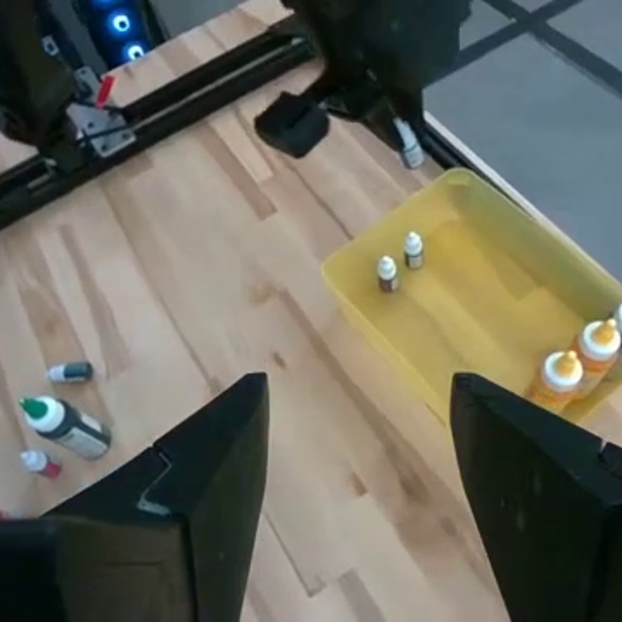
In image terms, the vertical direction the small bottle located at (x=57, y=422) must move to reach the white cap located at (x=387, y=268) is up.
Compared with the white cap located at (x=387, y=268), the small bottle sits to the left in the photo.
